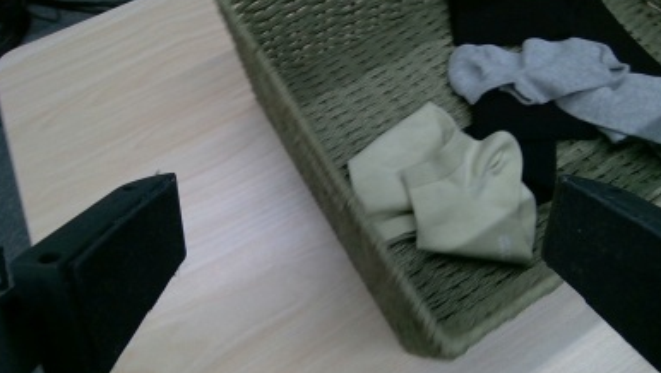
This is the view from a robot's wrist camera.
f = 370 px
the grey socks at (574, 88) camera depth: 292 millimetres
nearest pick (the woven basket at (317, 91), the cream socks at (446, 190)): The cream socks
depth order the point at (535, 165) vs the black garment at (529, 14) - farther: The black garment at (529, 14)
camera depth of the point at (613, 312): 73 millimetres
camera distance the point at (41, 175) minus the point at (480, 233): 71 millimetres
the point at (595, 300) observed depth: 78 millimetres
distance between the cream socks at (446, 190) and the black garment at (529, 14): 214 millimetres
